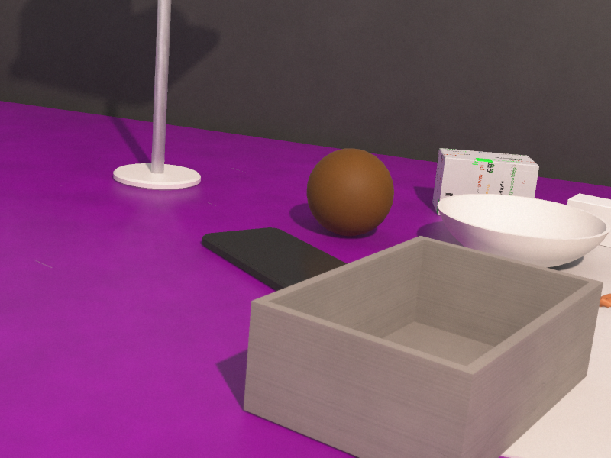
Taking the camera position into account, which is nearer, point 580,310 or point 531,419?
point 531,419

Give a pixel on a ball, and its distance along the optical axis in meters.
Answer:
(350, 191), 0.739 meters

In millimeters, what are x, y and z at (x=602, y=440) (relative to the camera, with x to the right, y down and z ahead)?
(147, 104, 460)

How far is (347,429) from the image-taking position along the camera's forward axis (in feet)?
1.394

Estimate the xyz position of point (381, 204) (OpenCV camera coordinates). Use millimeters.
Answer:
(61, -19, 750)

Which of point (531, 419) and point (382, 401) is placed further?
point (531, 419)

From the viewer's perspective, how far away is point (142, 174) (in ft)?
2.950

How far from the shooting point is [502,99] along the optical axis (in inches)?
43.81

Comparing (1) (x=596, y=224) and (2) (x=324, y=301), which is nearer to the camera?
(2) (x=324, y=301)

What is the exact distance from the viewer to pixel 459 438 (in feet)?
1.285

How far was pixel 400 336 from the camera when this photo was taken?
0.562 m

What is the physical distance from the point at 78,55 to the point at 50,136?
0.750 feet

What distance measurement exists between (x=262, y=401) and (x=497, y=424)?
0.112 meters

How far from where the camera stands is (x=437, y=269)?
572mm

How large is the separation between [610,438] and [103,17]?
3.178 ft

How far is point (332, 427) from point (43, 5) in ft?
3.272

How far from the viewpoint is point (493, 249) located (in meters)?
0.706

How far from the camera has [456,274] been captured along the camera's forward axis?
565 millimetres

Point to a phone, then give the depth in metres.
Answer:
(271, 256), 0.682 metres
